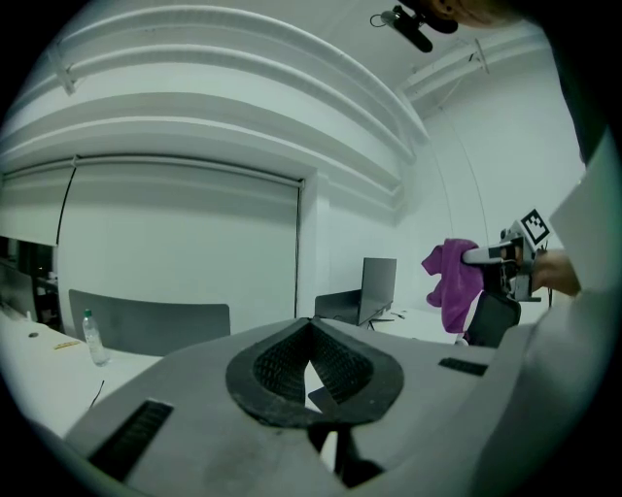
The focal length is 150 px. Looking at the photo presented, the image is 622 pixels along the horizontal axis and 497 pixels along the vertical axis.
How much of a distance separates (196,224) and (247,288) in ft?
1.555

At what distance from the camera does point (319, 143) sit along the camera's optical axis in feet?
2.944

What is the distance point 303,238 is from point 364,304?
1.787 ft

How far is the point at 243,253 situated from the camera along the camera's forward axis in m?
0.828

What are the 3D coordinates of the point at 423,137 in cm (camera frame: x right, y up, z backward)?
(77.2, 73.8, -69.1)

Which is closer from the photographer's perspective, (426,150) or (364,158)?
(364,158)

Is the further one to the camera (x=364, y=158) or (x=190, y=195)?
(x=364, y=158)

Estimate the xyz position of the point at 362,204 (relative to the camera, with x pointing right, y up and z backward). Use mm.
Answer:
(443, 346, -1120)

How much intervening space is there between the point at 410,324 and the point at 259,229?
1.196 m

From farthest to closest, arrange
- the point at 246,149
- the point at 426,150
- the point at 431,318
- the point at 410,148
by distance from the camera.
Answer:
the point at 426,150
the point at 410,148
the point at 431,318
the point at 246,149

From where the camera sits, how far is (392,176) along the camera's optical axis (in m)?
1.224

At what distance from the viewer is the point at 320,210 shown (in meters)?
0.875

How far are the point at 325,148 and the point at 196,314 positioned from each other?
4.033 feet

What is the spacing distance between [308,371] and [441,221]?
4.939 feet

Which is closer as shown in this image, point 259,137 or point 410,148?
point 259,137

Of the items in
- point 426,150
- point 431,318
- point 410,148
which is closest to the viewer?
point 431,318

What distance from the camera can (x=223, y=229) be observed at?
77.8cm

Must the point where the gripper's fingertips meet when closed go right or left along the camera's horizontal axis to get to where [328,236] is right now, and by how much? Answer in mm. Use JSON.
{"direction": "right", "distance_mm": 119}

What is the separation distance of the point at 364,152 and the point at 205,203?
120.2cm

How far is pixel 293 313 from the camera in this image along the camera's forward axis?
0.953 metres

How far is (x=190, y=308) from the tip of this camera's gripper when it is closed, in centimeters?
60.4

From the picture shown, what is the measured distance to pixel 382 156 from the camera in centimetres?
115.9

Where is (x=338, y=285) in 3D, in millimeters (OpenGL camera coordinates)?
(197, -254, -919)

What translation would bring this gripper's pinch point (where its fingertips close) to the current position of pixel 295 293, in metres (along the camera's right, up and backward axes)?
(-0.093, -0.269, -0.865)

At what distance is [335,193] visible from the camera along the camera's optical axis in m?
0.977

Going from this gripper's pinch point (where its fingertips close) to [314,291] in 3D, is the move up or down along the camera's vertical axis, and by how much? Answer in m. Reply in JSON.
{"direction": "down", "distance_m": 0.203}

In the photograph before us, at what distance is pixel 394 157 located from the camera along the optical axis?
129.6 centimetres
